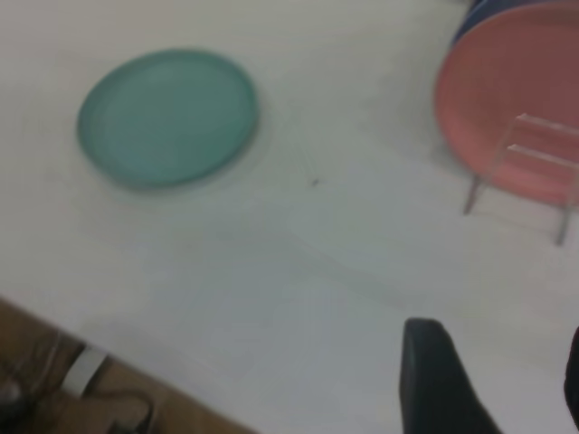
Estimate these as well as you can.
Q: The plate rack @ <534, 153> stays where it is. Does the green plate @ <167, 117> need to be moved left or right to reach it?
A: right
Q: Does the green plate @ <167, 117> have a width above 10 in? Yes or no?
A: no
